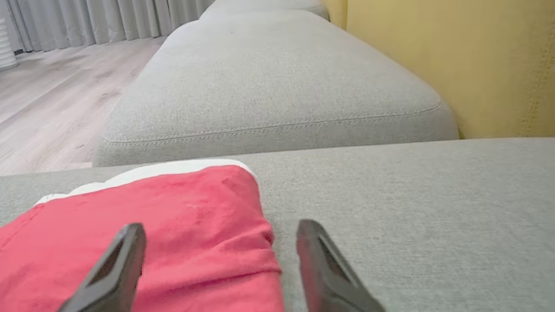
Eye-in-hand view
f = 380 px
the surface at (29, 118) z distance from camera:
170 centimeters
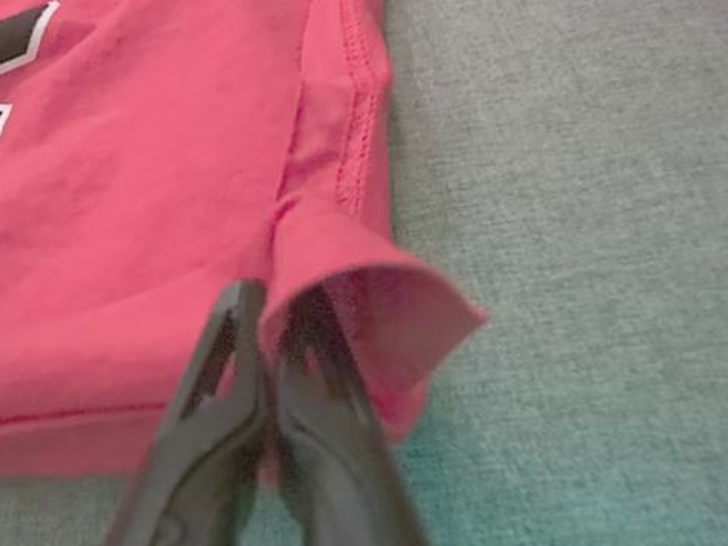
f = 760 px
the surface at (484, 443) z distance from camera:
14 centimeters
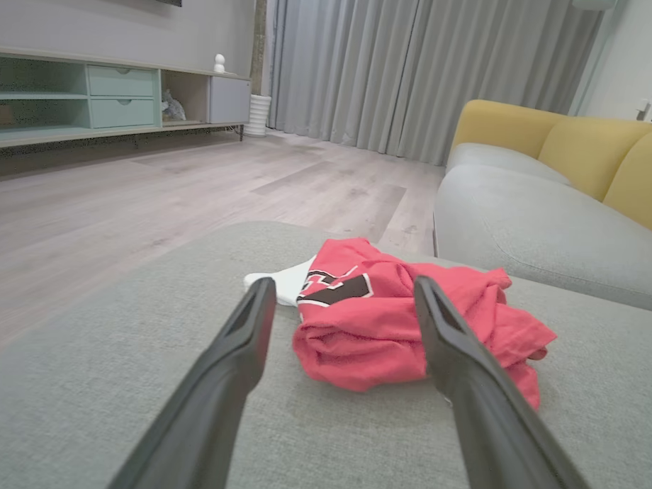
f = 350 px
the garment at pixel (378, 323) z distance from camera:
21 centimeters
